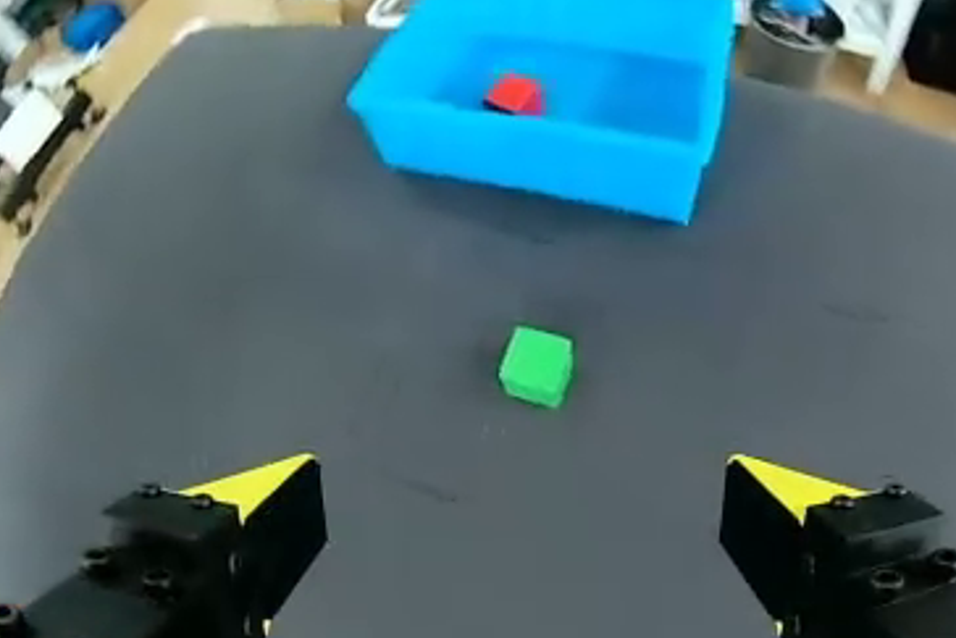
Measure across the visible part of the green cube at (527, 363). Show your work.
Physical size ≈ 3.6 cm
Edges: (502, 355), (572, 378)
Size in the image = √((572 − 502)² + (378 − 355)²) = 74 px
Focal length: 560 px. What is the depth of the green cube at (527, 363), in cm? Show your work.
Distance from the camera = focal length × physical size ÷ size in the image = 560 × 3.6 ÷ 74 = 27.2 cm
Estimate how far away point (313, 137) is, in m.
0.409
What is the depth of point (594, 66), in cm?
41.0
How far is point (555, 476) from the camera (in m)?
0.270
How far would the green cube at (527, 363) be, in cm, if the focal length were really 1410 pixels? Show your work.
Distance from the camera = focal length × physical size ÷ size in the image = 1410 × 3.6 ÷ 74 = 68.6 cm
